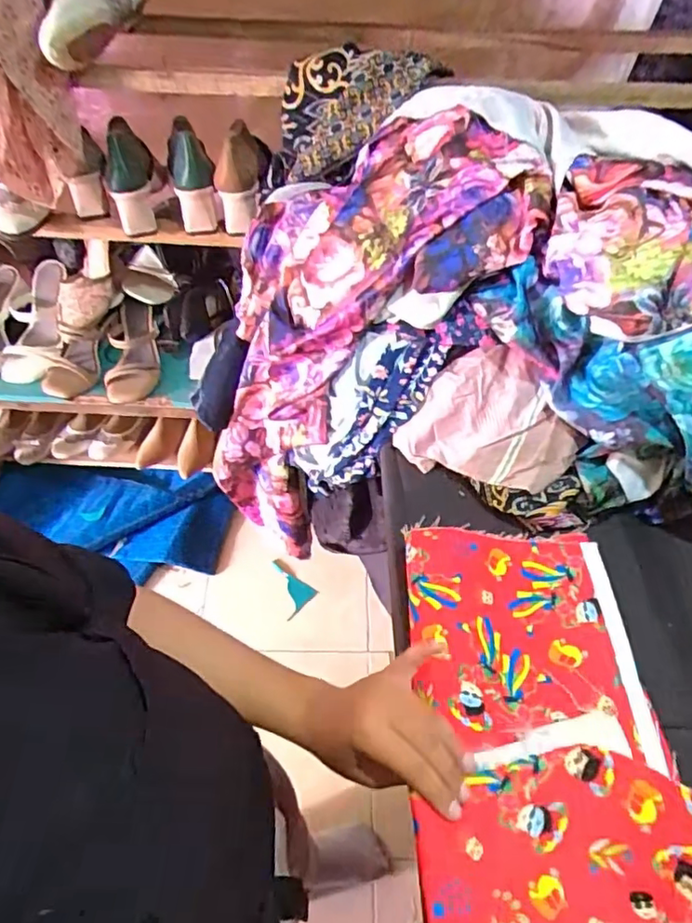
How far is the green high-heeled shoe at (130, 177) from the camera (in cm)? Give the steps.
Edge pixels: (123, 118), (129, 237)
Physical span across the view ≈ 17.2 cm
Apparent span = √((129 - 123)² + (237 - 118)²) = 119 px
Focal length ≈ 580 px
Depth = focal length × physical span / apparent span = 580 × 17.2 / 119 = 83.8 cm
